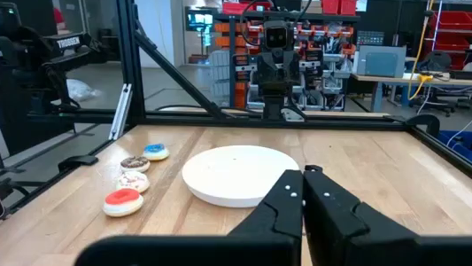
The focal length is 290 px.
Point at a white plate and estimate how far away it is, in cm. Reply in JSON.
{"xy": [231, 174], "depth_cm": 50.6}
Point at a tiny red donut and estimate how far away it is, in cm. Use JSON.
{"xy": [127, 195], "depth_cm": 39.8}
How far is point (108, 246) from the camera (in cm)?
3.5
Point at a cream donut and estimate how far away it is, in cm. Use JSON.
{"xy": [133, 179], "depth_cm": 44.9}
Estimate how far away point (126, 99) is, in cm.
70.8
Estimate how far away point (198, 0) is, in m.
4.510
